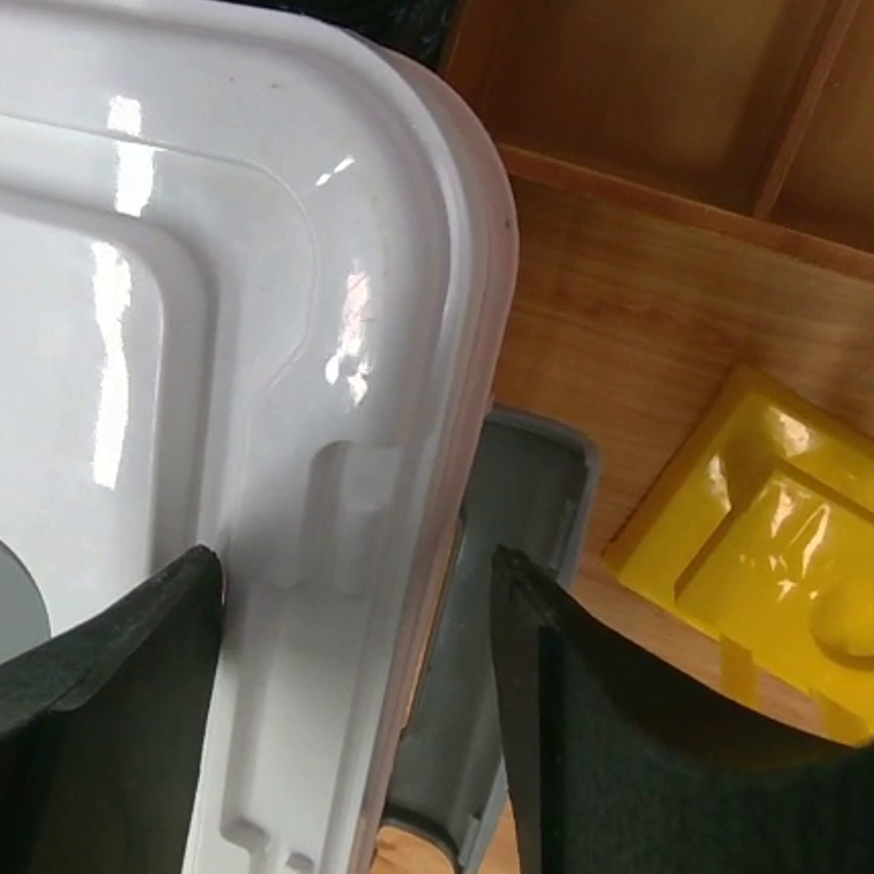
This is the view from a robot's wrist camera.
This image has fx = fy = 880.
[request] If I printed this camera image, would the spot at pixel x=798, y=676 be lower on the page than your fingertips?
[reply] Yes.
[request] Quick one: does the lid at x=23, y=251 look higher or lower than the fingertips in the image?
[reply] In the image, the lid at x=23, y=251 appears higher than the fingertips.
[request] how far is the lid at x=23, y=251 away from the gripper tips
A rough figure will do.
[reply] 7 cm from the fingertips.
